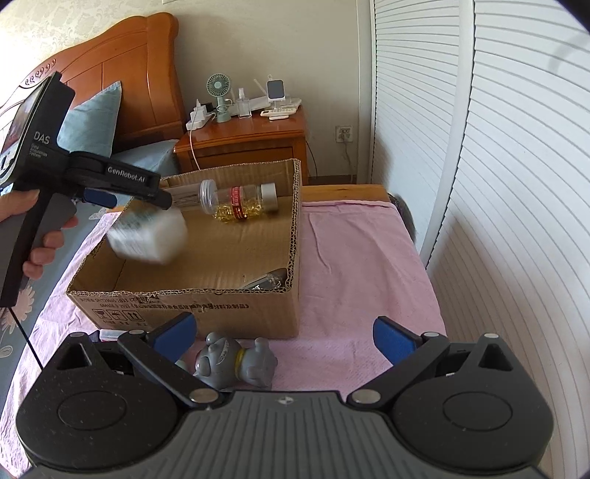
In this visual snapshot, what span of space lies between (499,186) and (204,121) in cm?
105.3

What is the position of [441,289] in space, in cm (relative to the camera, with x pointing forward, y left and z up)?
(58.8, -37.8, -8.7)

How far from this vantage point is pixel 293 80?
3.486ft

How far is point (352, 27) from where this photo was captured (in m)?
0.869

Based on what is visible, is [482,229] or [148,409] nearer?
[148,409]

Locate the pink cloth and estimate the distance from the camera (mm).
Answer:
(353, 258), 332 mm

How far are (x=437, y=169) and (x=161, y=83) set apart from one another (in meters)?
1.052

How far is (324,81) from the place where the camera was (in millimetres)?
1065

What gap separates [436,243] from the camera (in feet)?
1.980

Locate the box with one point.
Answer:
(184,305)

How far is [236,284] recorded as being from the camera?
0.987 ft

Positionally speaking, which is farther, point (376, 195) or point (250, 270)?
point (376, 195)

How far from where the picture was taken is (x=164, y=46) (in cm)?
80.2

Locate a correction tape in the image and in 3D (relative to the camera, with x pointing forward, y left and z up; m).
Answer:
(266, 282), at (0.282, 0.019, -0.030)

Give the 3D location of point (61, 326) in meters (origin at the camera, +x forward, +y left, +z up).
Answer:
(0.291, 0.328, -0.107)

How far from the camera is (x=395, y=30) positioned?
2.107ft

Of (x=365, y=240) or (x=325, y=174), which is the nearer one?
(x=365, y=240)

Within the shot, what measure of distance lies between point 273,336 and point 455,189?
0.484 m

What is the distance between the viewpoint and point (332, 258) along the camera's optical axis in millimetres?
336
